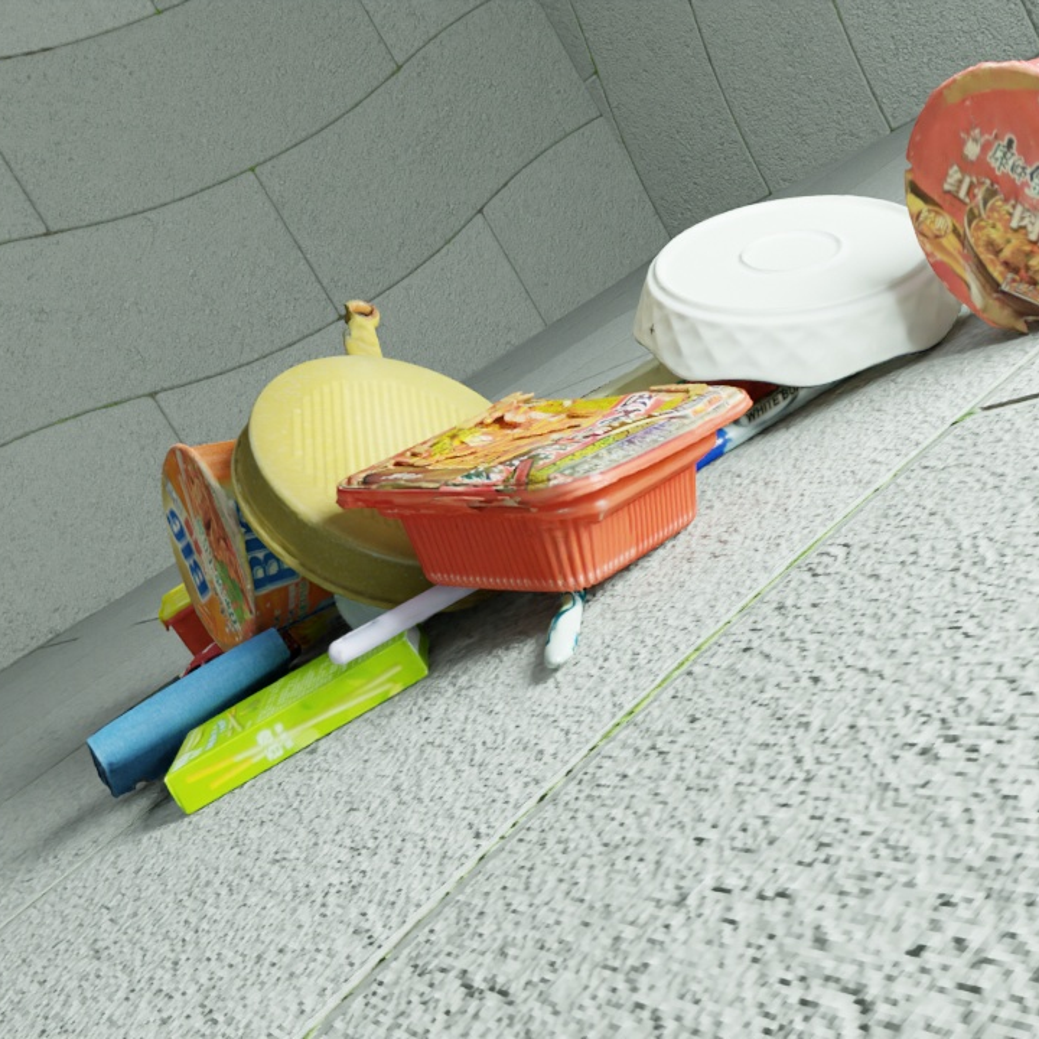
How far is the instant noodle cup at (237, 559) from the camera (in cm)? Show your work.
Edges: (172, 446), (286, 625)
True span across the view ≈ 14.6 cm
Apparent span = sqrt((286 - 172)^2 + (625 - 446)^2) = 212 px
Focal length ≈ 1320 px
Depth = focal length * true span / apparent span = 1320 * 14.6 / 212 = 90.9 cm
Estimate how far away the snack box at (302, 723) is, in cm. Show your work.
Edges: (166, 787), (423, 636)
True span across the view ≈ 17.0 cm
Apparent span = sqrt((423 - 166)^2 + (787 - 636)^2) = 298 px
Depth = focal length * true span / apparent span = 1320 * 17.0 / 298 = 75.3 cm
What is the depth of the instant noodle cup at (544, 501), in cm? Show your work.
Edges: (336, 502), (693, 478)
True span across the view ≈ 19.0 cm
Apparent span = sqrt((693 - 336)^2 + (502 - 478)^2) = 358 px
Depth = focal length * true span / apparent span = 1320 * 19.0 / 358 = 70.1 cm
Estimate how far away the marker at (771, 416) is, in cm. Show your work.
Edges: (697, 469), (833, 382)
True span across the view ≈ 10.0 cm
Apparent span = sqrt((833 - 697)^2 + (469 - 382)^2) = 161 px
Depth = focal length * true span / apparent span = 1320 * 10.0 / 161 = 82.0 cm
